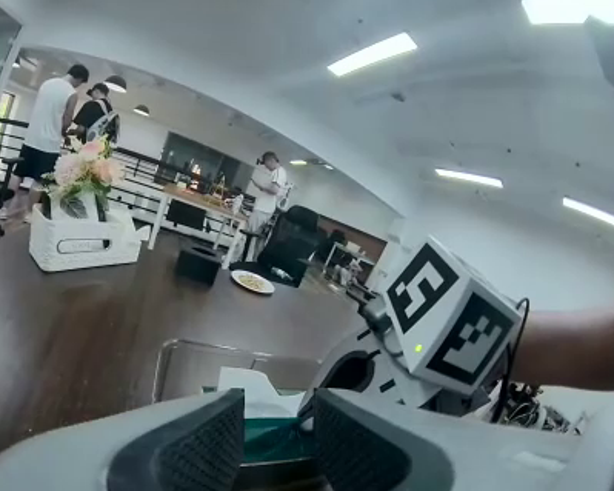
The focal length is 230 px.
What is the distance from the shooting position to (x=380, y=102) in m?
3.55

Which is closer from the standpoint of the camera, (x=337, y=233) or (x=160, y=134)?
(x=160, y=134)

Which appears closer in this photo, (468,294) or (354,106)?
(468,294)

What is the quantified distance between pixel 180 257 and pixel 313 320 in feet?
1.39

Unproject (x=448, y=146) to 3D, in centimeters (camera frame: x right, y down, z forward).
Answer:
(248.6, -177.4, 374.4)

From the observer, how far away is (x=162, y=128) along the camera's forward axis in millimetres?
4086

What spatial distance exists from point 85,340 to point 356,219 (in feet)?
18.64

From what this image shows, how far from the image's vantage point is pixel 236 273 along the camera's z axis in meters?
0.75

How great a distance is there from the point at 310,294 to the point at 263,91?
3558 mm

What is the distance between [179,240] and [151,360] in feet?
10.66

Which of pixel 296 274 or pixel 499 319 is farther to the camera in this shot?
pixel 296 274

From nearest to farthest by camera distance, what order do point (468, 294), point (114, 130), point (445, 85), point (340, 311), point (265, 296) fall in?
1. point (468, 294)
2. point (265, 296)
3. point (340, 311)
4. point (114, 130)
5. point (445, 85)

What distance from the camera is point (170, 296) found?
445 mm

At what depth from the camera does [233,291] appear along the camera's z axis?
2.049ft

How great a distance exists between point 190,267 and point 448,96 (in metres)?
3.78

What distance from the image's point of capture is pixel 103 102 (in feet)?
5.53

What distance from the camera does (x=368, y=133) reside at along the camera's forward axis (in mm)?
4343

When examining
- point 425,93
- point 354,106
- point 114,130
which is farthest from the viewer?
point 354,106

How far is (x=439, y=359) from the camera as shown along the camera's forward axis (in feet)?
0.38

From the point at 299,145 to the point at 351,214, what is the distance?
7.748 ft

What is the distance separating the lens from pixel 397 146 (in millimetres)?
4588

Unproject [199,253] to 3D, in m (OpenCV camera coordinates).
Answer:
(-0.289, 0.016, 0.586)

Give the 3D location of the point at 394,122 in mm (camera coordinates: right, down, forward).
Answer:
(1562, -2200, 3891)
